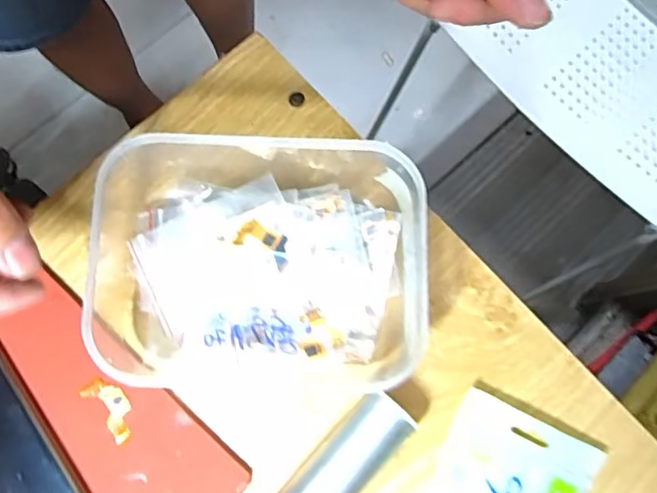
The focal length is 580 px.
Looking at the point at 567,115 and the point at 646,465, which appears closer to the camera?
the point at 646,465

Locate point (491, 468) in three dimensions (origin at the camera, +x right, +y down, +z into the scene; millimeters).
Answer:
(94, 128, 340)

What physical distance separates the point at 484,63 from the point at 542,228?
1.674 ft

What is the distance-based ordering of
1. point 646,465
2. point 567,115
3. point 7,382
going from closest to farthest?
point 7,382
point 646,465
point 567,115

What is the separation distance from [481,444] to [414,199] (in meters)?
0.148

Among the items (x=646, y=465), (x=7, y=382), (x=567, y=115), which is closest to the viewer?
(x=7, y=382)

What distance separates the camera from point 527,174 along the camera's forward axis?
1.178 metres

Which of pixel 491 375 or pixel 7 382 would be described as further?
pixel 491 375

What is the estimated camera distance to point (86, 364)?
1.095 ft

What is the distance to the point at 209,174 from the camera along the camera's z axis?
36.6cm

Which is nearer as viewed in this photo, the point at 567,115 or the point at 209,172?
the point at 209,172

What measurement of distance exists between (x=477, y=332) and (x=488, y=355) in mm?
14

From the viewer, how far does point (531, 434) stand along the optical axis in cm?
34.4

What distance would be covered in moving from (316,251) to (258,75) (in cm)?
13.2

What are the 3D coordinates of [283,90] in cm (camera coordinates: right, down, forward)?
(-3.1, -10.4, 38.2)

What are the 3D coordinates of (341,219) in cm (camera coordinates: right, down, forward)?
(0.7, -1.6, 34.8)

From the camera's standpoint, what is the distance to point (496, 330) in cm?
36.3

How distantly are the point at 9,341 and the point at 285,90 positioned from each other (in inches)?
9.11

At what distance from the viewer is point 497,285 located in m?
0.368

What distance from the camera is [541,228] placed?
1.170 meters

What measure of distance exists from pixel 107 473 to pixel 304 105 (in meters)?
0.255

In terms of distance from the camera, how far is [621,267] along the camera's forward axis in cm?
106.9

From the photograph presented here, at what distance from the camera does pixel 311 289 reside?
0.334 metres
